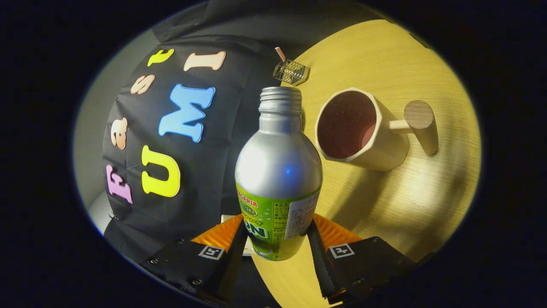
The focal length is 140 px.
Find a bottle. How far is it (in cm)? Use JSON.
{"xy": [277, 171], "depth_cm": 7.6}
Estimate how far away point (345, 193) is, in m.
0.240
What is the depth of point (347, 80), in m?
0.267
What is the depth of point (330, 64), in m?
0.323
